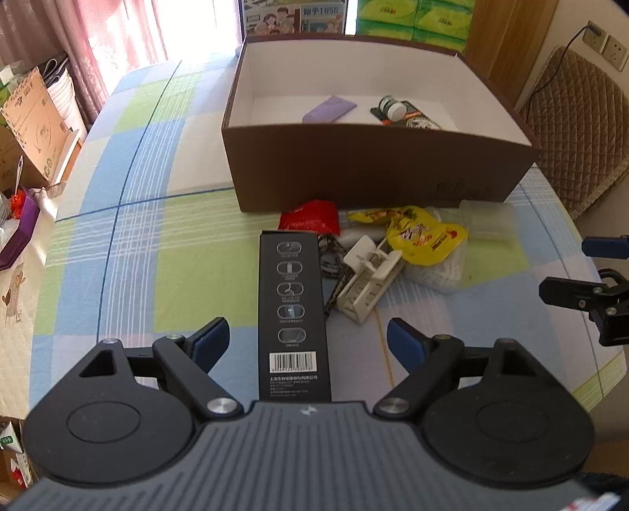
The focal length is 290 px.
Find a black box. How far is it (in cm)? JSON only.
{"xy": [293, 371], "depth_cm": 16.7}
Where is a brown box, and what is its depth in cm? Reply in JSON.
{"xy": [354, 162], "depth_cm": 26.1}
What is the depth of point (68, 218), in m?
0.318
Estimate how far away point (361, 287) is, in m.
0.259
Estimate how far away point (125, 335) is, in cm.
24.8
